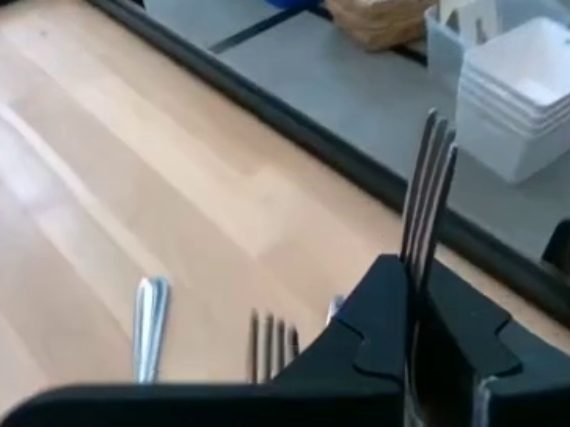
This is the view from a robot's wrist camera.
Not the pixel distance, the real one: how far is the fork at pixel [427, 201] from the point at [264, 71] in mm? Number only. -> 1954
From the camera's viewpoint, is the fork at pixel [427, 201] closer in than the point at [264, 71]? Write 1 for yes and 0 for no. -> 1
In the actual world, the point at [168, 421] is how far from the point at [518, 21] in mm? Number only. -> 2025
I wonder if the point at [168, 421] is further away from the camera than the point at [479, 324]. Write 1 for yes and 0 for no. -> 0
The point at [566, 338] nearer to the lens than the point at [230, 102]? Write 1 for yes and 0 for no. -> 1
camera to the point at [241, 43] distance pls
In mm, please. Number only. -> 2110
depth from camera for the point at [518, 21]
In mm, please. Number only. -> 1729
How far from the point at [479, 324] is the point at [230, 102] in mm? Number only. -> 440
